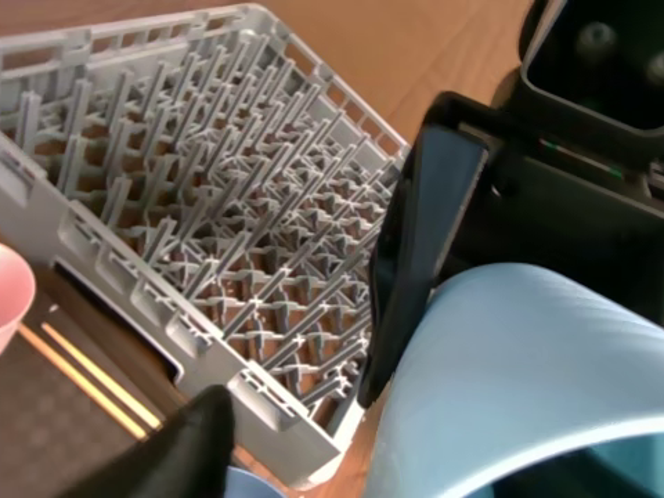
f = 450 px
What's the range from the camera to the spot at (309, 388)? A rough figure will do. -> It's roughly 49 centimetres from the lens.
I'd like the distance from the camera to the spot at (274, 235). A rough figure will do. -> Somewhere near 58 centimetres.
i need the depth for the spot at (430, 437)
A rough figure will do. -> Around 7 centimetres.
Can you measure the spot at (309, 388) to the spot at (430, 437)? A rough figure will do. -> They're about 44 centimetres apart.
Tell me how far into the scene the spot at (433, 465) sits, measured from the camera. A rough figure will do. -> The camera is 7 centimetres from the spot at (433, 465).
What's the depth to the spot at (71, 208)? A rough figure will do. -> Its depth is about 36 centimetres.
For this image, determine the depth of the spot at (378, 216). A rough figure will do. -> 71 centimetres, roughly.
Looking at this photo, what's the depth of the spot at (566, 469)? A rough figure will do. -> Looks like 6 centimetres.
